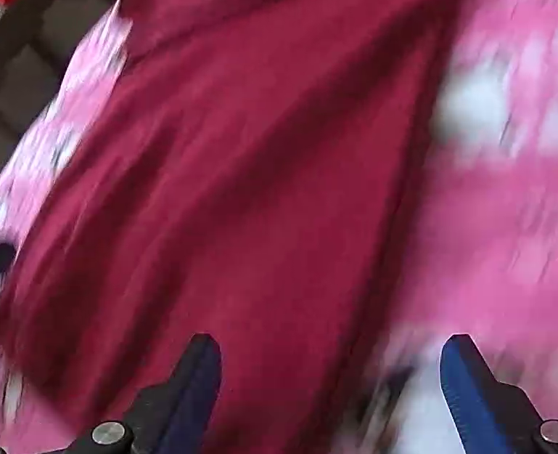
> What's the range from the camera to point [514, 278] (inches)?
Point [514, 278] sits about 5 in away.
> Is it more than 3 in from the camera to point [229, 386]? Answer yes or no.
Yes
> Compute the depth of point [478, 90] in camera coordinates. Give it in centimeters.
It's about 16 cm away.
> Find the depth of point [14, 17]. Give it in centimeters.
Maybe 142 cm.
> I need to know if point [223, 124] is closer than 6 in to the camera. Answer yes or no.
No
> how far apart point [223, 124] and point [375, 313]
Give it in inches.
Around 6 in, point to point.
